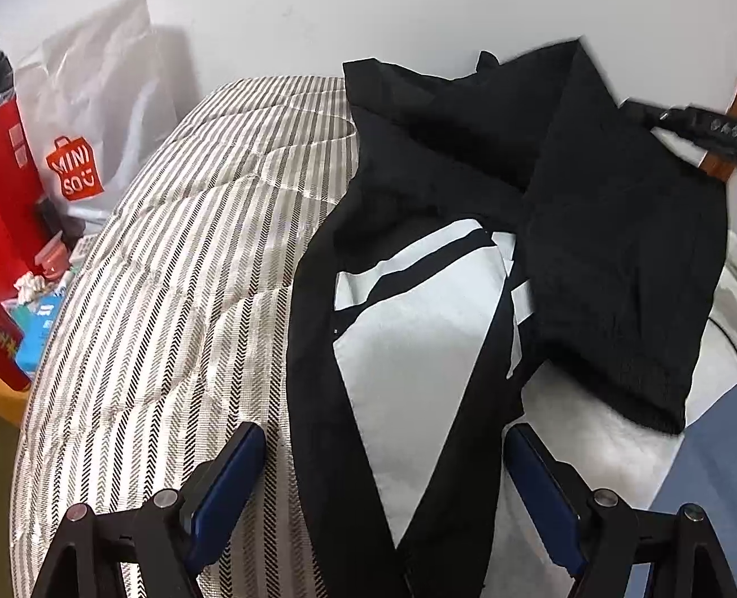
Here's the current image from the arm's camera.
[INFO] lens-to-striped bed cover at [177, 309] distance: 0.14 metres
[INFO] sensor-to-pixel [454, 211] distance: 0.19 metres
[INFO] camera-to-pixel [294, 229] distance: 0.18 metres
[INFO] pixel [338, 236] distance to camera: 0.14 metres
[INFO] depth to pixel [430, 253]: 0.16 metres
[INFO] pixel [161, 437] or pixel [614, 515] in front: pixel [614, 515]
